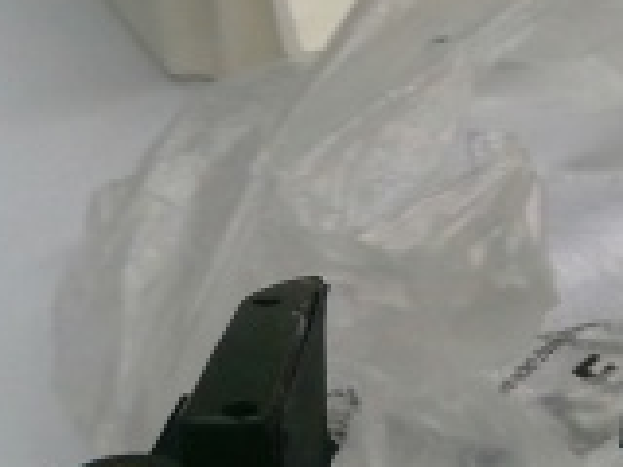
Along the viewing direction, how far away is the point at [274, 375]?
Roughly 8.1 cm
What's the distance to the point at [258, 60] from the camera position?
Roughly 29.2 cm
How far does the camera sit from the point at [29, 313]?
Roughly 24.7 cm
